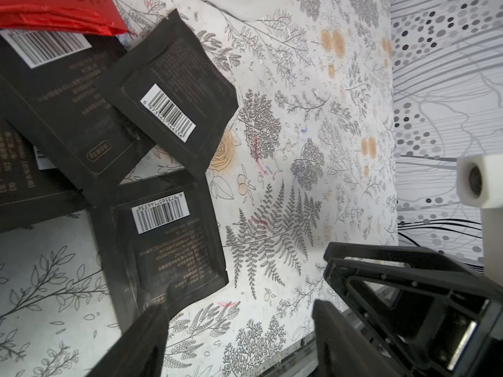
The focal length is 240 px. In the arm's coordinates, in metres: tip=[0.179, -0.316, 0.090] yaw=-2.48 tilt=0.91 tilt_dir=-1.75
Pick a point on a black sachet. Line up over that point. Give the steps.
Black sachet: pixel (167, 251)
Going straight down, the gripper lands at: (153, 272)
Gap right in the picture: about 0.009 m
Gap up in the picture: about 0.010 m
Picture right, in the arm's axes = (cos(yaw), sin(yaw)) = (cos(-2.48), sin(-2.48)) = (-0.789, -0.614)
Picture up, in the arm's axes = (-sin(yaw), cos(yaw)) = (0.614, -0.789)
Move = gap right * picture right + gap up * picture up = 0.009 * (-0.789, -0.614) + 0.010 * (0.614, -0.789) = (-0.001, -0.013) m
Goal = tip + move = (0.179, -0.316) + (-0.001, -0.013) = (0.178, -0.329) m
Length of the move = sqrt((-0.001)^2 + (-0.013)^2) = 0.013 m
Lined up before moving (within 0.02 m)? 0.013 < 0.02, so yes
